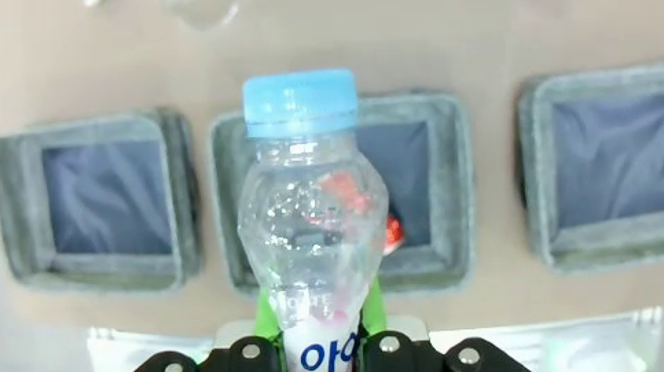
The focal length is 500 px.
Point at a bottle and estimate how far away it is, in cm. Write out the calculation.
Location: (312, 217)
Endpoints: (243, 241), (383, 247)
Apparent span = sqrt((383 - 243)**2 + (247 - 241)**2) = 140 px
Actual span ~ 3.3 cm
Depth = focal length * actual span / apparent span = 500 * 3.3 / 140 = 11.8 cm
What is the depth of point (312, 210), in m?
0.11
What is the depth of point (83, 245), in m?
0.69
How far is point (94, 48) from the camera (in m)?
0.65
